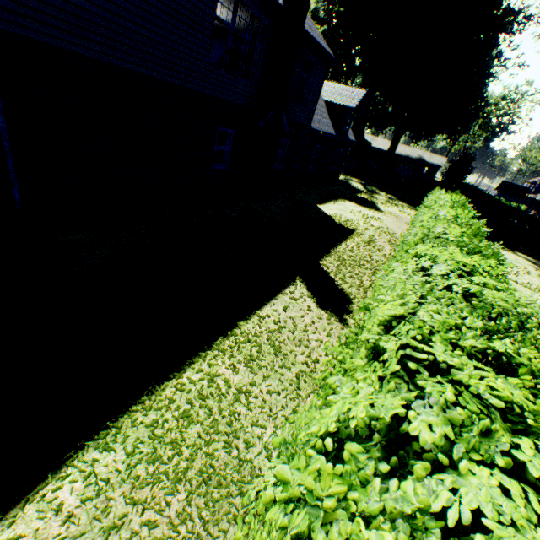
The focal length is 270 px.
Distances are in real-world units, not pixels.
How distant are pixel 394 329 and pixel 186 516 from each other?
2904 millimetres

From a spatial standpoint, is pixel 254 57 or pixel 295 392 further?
pixel 254 57

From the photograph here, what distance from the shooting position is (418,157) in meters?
64.5

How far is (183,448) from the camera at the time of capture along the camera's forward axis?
3354mm

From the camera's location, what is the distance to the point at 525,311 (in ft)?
11.5

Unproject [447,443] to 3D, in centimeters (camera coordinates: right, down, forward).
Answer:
(127, 124, 193)

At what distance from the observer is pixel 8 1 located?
4910mm

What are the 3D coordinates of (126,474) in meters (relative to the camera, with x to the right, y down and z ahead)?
(-1.59, 2.27, 2.99)

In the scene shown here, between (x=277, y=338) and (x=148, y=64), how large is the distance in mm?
8031

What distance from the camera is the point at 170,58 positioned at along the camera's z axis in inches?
305

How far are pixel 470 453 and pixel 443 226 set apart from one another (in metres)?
7.39

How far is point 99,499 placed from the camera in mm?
2779

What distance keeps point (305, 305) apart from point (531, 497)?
5.10 metres

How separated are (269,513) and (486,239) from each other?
2544 centimetres

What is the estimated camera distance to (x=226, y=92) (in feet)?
32.9

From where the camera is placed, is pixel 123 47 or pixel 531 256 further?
pixel 531 256

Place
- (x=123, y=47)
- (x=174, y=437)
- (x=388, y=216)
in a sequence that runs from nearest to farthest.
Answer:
(x=174, y=437), (x=123, y=47), (x=388, y=216)

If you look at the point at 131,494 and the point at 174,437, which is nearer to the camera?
the point at 131,494

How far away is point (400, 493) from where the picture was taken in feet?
4.57

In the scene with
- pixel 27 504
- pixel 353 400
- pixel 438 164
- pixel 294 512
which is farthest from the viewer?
pixel 438 164

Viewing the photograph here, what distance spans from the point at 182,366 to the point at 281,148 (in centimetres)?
1420

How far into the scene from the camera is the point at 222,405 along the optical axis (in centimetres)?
396

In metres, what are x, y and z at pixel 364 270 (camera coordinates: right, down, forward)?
(3.23, 0.01, 9.20)
